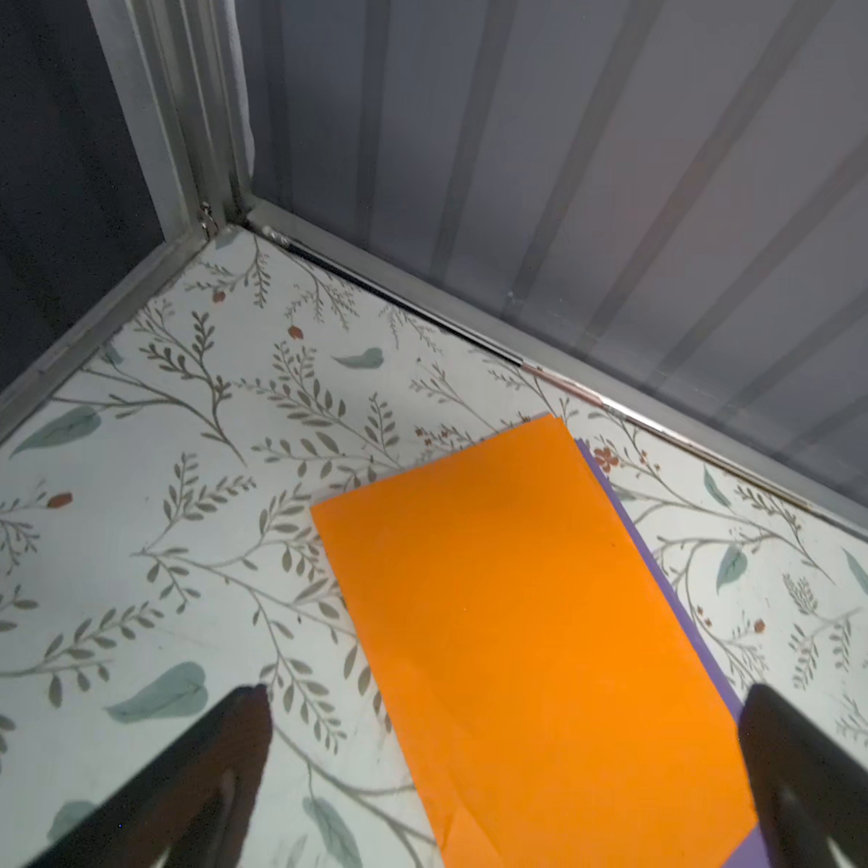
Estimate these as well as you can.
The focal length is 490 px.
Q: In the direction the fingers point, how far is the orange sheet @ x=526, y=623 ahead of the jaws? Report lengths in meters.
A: 0.112
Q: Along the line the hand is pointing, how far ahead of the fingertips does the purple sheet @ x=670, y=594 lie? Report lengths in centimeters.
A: 14.1
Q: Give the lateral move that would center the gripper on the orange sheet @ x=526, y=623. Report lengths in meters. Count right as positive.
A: 0.014
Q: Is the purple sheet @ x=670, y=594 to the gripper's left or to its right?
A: right
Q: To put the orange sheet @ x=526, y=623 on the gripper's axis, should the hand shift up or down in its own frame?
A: down
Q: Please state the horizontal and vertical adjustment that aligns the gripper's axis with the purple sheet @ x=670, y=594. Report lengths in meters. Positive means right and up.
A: (0.096, -0.109)
